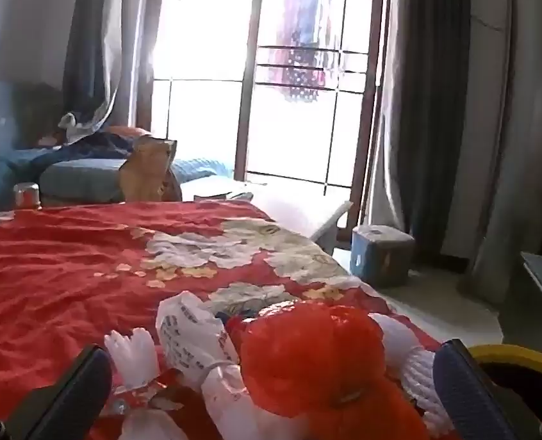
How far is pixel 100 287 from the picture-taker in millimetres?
412

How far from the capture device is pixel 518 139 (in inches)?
61.36

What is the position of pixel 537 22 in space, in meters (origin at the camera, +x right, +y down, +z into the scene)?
(1.254, -0.956, 1.384)

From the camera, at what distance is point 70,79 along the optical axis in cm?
238.3

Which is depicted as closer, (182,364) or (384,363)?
(384,363)

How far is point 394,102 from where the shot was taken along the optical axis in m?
1.899

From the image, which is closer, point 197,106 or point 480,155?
point 480,155

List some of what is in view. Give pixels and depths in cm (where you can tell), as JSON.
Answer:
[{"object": "red floral cloth", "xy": [12, 283], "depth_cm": 38.9}, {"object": "orange mesh bag", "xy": [320, 367]}]

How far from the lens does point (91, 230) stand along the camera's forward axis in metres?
0.577

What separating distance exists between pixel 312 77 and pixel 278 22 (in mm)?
453

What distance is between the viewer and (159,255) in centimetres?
52.8

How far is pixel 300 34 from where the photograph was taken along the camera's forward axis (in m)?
2.388

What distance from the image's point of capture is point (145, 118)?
274.2 cm

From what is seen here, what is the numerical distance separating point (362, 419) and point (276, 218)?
1194 millimetres

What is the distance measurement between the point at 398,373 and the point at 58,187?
194.2 centimetres

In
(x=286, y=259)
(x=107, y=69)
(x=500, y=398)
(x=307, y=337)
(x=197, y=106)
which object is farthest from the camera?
(x=197, y=106)

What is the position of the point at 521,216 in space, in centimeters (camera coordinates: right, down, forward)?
(120.1, -3.5, 162.2)

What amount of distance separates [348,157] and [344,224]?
0.424 m
